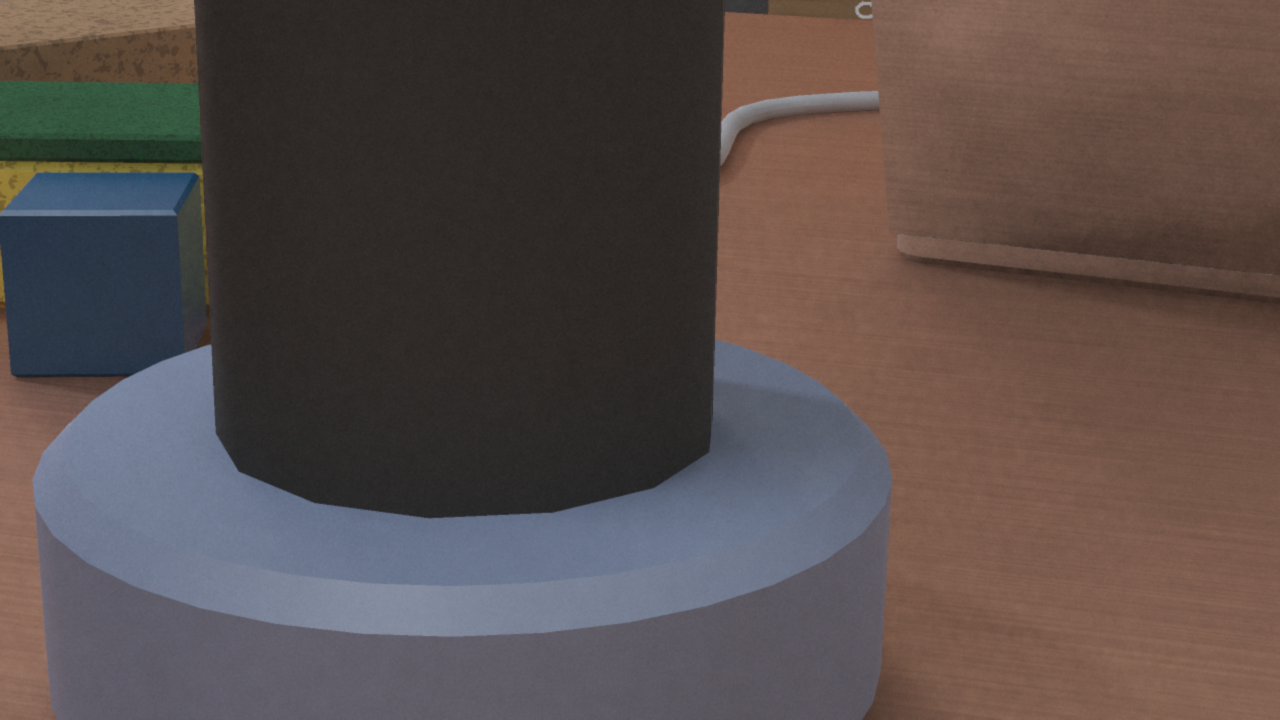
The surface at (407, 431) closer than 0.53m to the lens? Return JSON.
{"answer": true}
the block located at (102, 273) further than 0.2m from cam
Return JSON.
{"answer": true}
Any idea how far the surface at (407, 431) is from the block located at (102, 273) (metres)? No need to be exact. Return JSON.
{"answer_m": 0.17}
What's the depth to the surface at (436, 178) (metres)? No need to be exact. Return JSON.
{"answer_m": 0.23}
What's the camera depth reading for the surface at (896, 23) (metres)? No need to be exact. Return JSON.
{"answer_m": 0.44}
